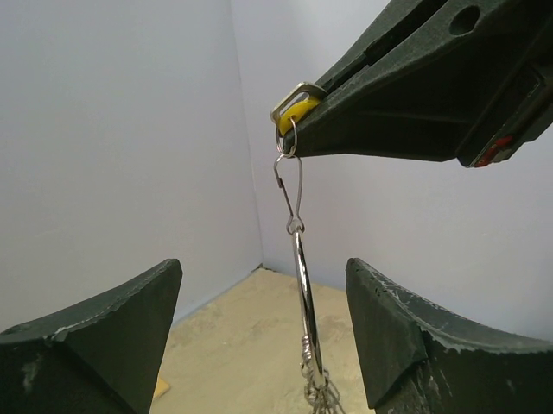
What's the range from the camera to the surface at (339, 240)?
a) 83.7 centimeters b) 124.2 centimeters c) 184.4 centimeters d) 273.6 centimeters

a

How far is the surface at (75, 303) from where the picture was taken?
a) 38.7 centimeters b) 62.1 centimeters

b

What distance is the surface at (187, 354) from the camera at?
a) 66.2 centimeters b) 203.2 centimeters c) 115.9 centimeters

a

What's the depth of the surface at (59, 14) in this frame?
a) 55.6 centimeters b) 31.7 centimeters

a

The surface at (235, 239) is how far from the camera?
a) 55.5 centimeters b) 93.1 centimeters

b

